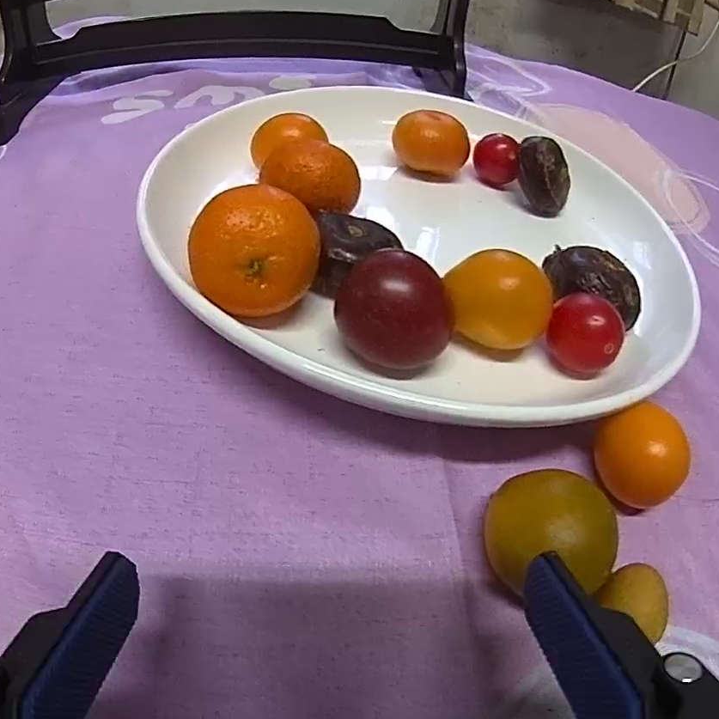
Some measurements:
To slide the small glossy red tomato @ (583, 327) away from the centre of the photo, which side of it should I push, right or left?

Left.

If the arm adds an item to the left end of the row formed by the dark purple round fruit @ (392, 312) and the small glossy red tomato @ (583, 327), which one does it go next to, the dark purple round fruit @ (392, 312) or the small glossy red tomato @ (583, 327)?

The dark purple round fruit.

